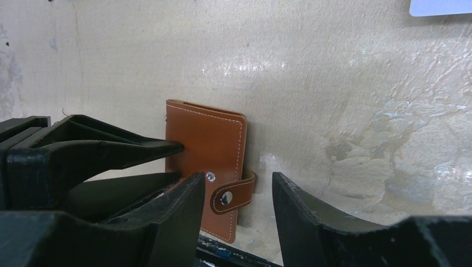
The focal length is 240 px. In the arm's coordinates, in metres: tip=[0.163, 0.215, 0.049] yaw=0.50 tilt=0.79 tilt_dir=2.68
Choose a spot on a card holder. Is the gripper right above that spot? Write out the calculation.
Card holder: pixel (209, 128)
Going straight down, the gripper lands at: (264, 162)
Gap right in the picture ≈ -0.040 m
Gap up in the picture ≈ 0.025 m
Picture right, in the arm's axes = (cos(yaw), sin(yaw)) = (cos(0.50), sin(0.50)) = (0.878, 0.479)
Picture up, in the arm's axes = (-sin(yaw), cos(yaw)) = (-0.479, 0.878)
Move = gap right × picture right + gap up × picture up = -0.040 × (0.878, 0.479) + 0.025 × (-0.479, 0.878) = (-0.047, 0.003) m
Target = tip + move = (0.163, 0.215) + (-0.047, 0.003) = (0.116, 0.218) m
Distance to move = √((-0.047)² + 0.003²) = 0.047 m
Lined up (within 0.02 m)? 0.047 ≥ 0.02, so no
